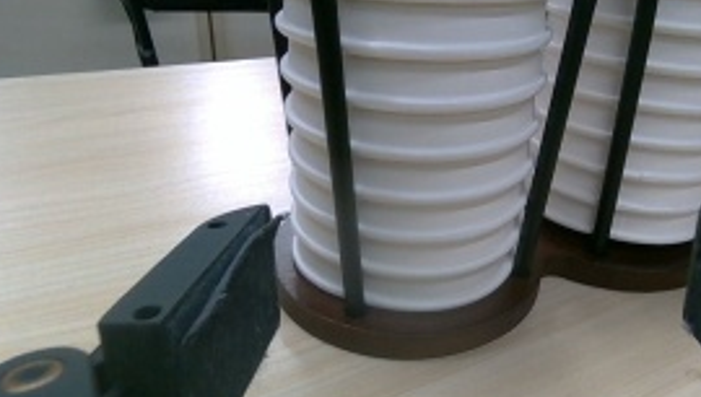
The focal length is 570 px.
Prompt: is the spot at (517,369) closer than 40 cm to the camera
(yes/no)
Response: Yes.

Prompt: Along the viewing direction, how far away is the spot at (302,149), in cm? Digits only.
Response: 18.6

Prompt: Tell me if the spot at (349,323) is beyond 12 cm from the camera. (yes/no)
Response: Yes.

